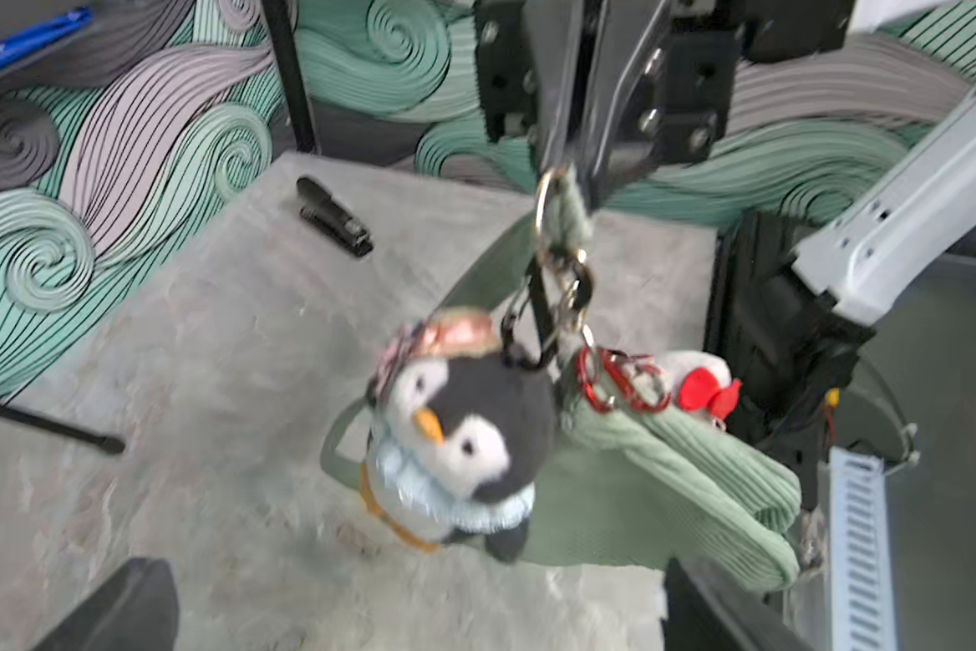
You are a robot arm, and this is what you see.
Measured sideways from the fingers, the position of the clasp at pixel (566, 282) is 1.9 in to the right.
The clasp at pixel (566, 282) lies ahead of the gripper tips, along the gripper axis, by 3.8 in.
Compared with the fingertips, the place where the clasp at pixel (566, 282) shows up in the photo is higher.
